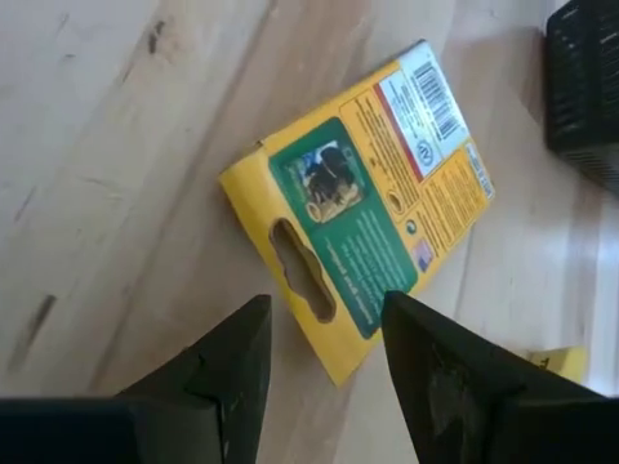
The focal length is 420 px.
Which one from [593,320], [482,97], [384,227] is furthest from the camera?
[593,320]

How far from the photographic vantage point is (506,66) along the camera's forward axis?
8.65 inches

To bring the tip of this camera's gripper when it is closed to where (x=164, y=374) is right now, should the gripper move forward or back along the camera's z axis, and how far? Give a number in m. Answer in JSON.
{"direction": "back", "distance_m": 0.047}

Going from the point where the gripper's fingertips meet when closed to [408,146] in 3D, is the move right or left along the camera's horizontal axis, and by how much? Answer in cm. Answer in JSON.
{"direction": "right", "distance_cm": 2.7}

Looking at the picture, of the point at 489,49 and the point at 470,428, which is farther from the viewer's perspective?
the point at 489,49

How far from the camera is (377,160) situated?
132 mm

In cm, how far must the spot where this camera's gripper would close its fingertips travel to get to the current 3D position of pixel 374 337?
2.2

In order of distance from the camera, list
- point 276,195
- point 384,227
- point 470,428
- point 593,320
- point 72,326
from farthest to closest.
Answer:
point 593,320 → point 384,227 → point 276,195 → point 72,326 → point 470,428

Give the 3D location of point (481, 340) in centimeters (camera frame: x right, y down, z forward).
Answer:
(3.2, 2.0, 7.8)

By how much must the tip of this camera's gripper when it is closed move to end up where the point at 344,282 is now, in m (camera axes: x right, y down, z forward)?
(0.004, -0.006, 0.009)

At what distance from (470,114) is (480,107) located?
0.011 meters

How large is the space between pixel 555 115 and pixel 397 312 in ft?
0.676

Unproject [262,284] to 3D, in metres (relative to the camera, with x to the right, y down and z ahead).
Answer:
(-0.013, 0.015, 0.116)

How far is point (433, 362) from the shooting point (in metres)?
0.077

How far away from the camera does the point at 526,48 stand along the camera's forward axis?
23.7 centimetres

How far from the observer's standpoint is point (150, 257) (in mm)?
98

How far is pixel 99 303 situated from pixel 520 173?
0.204m

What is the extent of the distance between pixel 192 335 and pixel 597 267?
0.266 m

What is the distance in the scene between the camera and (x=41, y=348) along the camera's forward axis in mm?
83

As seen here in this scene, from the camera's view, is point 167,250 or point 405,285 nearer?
point 167,250

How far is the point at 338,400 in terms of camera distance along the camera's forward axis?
0.128 m

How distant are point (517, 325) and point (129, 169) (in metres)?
0.183

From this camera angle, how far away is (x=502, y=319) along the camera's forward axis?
0.627 feet

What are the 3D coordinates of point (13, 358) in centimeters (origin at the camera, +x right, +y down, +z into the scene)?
(-5.9, 2.5, 7.9)

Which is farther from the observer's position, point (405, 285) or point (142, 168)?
point (405, 285)

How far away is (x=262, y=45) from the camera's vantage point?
0.125m

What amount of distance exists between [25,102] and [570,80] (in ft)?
0.848
